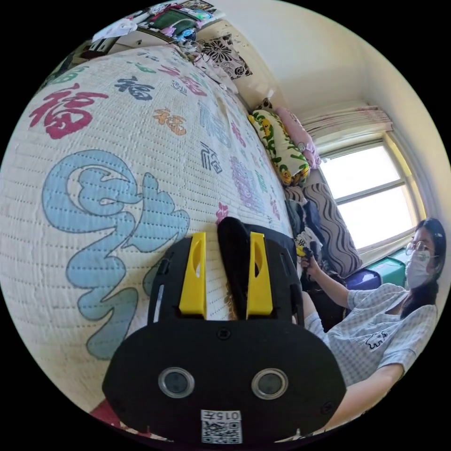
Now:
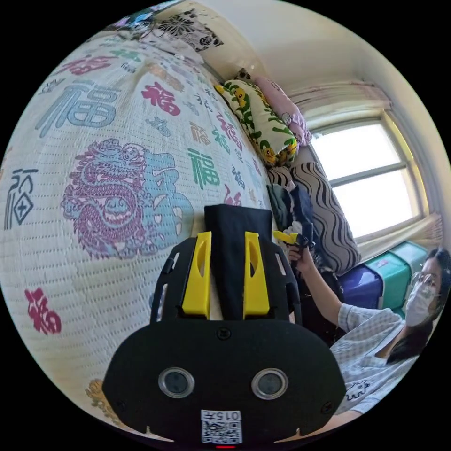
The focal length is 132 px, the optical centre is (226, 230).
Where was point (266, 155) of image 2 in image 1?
[283, 176]
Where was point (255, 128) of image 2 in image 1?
[276, 154]
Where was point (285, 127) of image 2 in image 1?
[300, 154]
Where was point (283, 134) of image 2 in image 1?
[299, 160]
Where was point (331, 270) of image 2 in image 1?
[336, 273]
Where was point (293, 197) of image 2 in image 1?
[305, 209]
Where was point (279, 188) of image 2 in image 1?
[294, 202]
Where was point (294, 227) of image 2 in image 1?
[306, 232]
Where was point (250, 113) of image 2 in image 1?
[273, 142]
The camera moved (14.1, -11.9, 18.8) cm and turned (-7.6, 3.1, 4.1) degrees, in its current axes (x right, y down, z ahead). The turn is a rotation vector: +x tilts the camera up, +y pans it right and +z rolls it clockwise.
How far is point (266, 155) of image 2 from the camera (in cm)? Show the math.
Match in image 1: (283, 176)
Lens distortion: too large to triangulate
Depth ≈ 89.3 cm
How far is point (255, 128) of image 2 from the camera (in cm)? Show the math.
Match in image 1: (276, 154)
Lens distortion: too large to triangulate
Depth ≈ 78.8 cm
